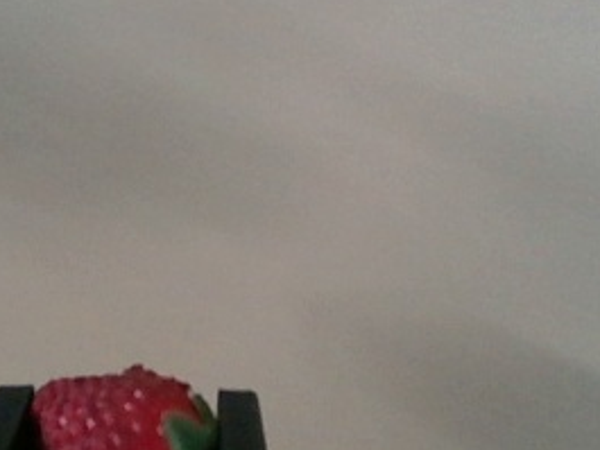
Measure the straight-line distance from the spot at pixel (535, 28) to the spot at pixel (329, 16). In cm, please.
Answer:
5.5
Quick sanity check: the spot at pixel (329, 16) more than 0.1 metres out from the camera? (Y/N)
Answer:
Y
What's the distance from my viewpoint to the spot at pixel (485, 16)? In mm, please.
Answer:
242
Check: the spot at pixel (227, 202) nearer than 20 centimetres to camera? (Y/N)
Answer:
N
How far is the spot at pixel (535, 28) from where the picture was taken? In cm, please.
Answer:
24.0
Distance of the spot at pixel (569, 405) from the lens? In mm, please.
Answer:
271
